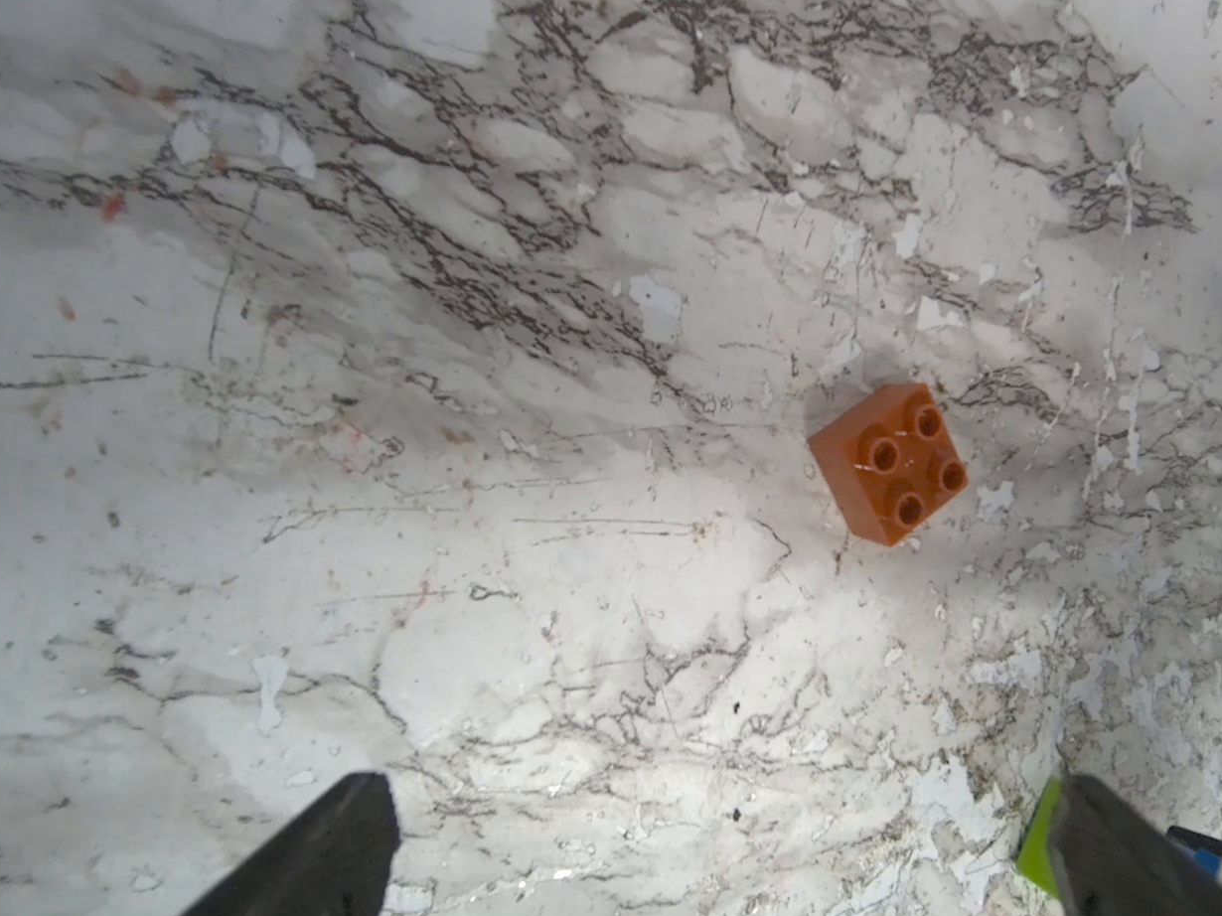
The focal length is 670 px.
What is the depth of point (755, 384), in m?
0.187
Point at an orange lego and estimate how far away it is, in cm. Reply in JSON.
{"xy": [889, 459], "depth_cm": 17.8}
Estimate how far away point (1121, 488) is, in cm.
23.6
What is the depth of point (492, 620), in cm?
16.5
